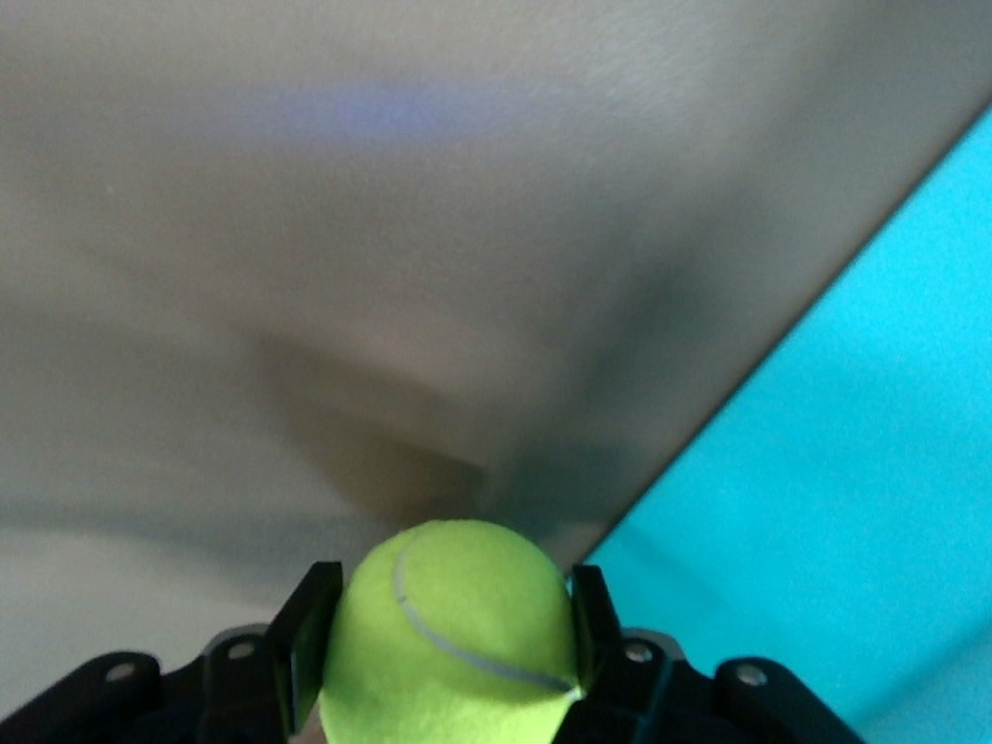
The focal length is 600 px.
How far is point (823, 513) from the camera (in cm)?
21.4
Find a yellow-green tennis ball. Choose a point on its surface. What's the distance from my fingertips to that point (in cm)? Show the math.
Where the fingertips would meet: pixel (460, 592), depth ≈ 16.4 cm
Yellow-green tennis ball: pixel (453, 647), depth ≈ 12.0 cm
Forward = object depth - fingertip depth = 12.0 - 16.4 = -4.4 cm
Right of the fingertips ≈ 0.1 cm
Down from the fingertips ≈ -0.5 cm
Straight-line distance = √(forward² + right² + down²) = √((-4.4)² + 0.1² + (-0.5)²) = 4.4 cm
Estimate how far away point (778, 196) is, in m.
0.15
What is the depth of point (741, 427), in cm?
18.8
